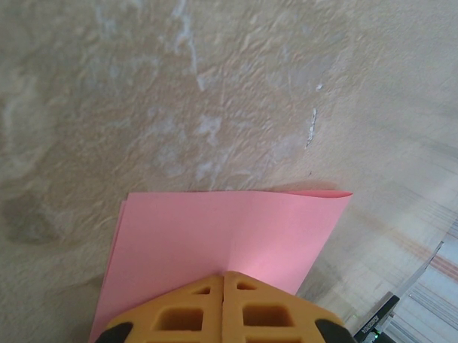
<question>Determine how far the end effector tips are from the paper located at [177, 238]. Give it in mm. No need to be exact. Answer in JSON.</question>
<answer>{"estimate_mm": 32}</answer>
